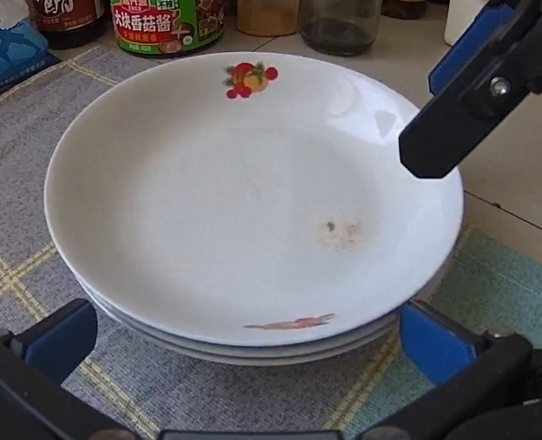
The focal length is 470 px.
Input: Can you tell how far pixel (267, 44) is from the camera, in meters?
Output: Close to 0.375 meters.
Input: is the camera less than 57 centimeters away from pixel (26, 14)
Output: Yes.
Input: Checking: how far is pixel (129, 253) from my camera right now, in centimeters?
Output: That's 17.7 centimeters.
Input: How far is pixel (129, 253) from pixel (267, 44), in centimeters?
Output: Looks like 26.1 centimeters.
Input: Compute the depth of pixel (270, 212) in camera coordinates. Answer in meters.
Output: 0.213 meters from the camera.
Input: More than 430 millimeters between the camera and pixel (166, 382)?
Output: No.
